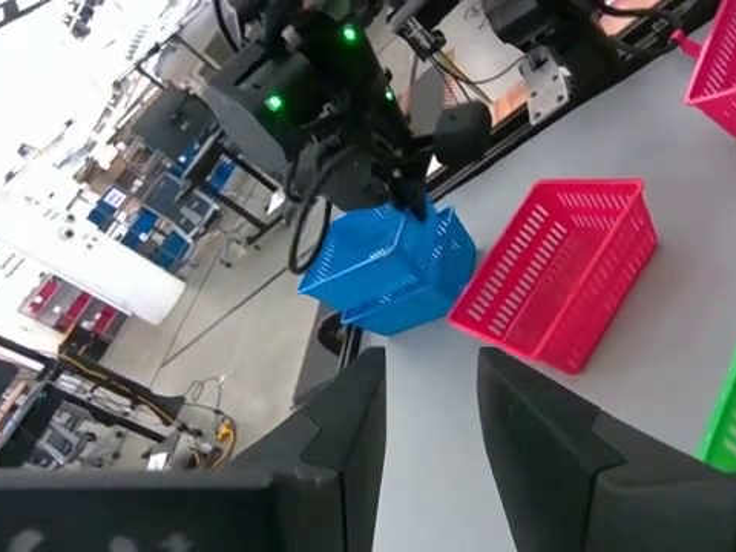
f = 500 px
depth at pixel (450,443) ... 0.414 meters.
depth at pixel (474,471) ... 0.378 meters.
spatial distance pixel (713,275) to pixel (3,319) ... 5.389 meters.
pixel (111,416) depth ... 3.350 meters.
est. distance pixel (629,365) to pixel (450,443) ... 0.160 meters.
